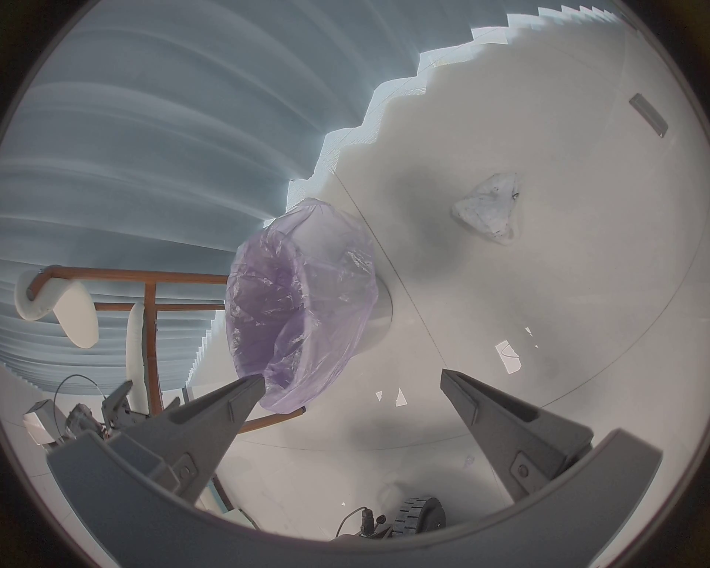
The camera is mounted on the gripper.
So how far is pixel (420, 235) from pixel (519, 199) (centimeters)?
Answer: ~18.6 cm
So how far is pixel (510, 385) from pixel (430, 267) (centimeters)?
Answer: ~24.1 cm
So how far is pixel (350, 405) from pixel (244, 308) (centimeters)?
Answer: ~31.8 cm
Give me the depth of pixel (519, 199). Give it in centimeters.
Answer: ~23.1 cm
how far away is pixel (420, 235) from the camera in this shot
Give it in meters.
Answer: ~0.342 m
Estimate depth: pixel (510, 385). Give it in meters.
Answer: ~0.223 m
